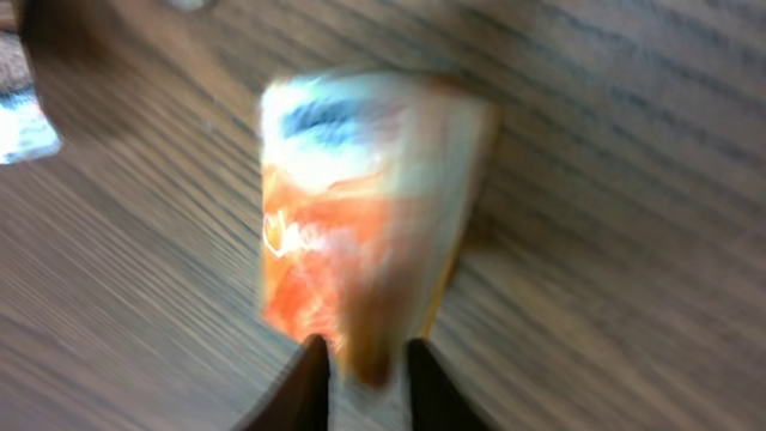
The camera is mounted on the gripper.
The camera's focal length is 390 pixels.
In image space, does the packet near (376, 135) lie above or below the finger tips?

In the photo, the packet near (376, 135) is above the finger tips.

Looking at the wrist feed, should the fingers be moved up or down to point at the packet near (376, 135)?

Head up to aim at the packet near (376, 135).

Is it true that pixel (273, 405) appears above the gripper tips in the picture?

No.

